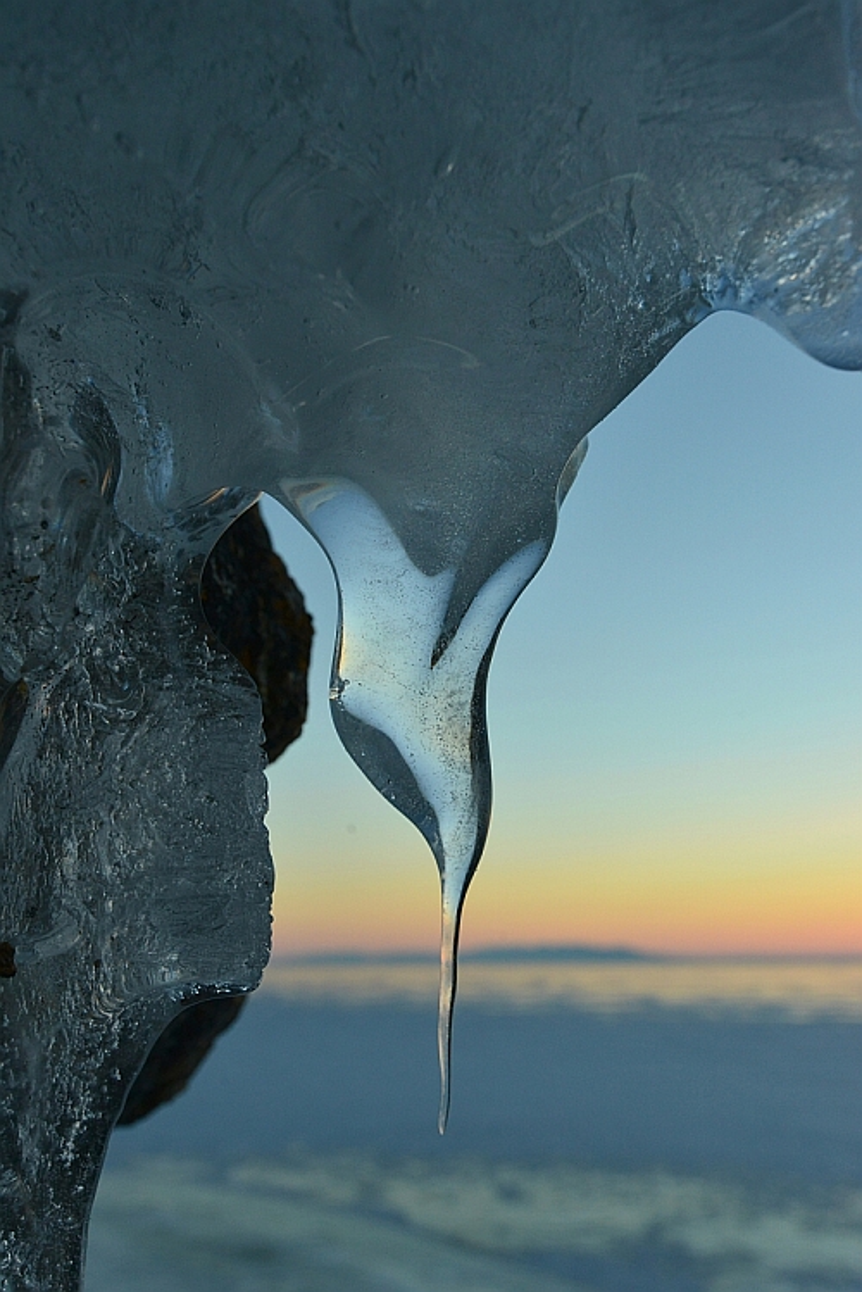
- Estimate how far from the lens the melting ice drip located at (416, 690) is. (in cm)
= 59.7
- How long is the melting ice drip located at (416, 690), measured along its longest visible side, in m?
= 0.190
